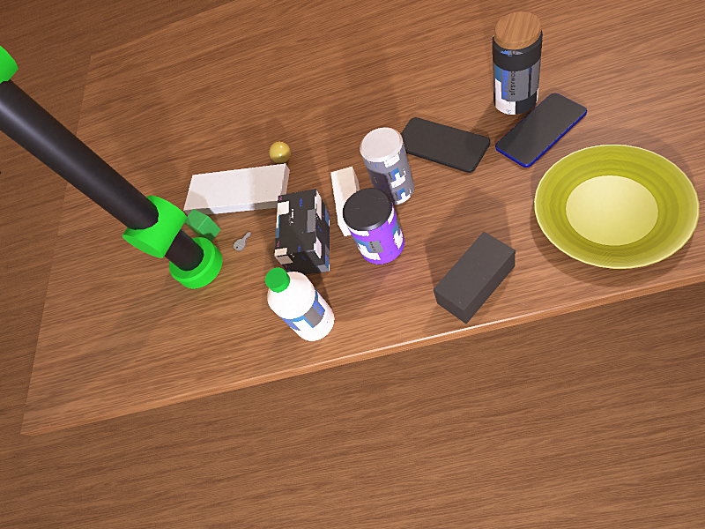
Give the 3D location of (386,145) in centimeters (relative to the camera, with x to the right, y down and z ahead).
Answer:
(5.0, -17.6, 74.4)

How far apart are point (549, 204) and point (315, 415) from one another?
1.102 meters

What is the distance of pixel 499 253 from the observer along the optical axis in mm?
695

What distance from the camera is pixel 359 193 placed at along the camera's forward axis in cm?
73.1

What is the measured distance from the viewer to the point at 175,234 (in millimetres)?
772

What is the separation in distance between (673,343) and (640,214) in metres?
0.915

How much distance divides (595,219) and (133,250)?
2.627ft

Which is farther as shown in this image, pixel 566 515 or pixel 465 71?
pixel 566 515

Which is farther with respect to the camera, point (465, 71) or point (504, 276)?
point (465, 71)

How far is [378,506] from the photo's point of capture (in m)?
1.428

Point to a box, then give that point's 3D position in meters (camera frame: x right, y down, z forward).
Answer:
(302,233), at (-0.077, -0.048, 0.771)

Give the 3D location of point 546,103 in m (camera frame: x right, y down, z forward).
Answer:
(0.328, -0.271, 0.844)

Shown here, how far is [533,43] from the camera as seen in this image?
74.3cm

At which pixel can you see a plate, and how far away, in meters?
(617, 206), 0.731 meters

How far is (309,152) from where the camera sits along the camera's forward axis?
947mm

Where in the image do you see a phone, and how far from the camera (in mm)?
(444, 145), 860 mm

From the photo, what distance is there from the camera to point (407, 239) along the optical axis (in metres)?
0.803

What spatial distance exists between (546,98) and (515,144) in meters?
0.107

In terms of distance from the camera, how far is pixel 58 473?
1743 millimetres

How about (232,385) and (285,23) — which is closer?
(232,385)
